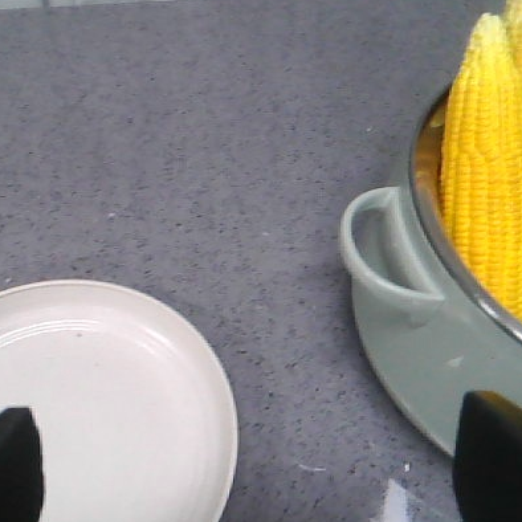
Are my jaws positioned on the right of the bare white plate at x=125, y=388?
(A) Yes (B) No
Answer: (A) Yes
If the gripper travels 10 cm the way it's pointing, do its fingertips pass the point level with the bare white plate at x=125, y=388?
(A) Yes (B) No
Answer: (B) No
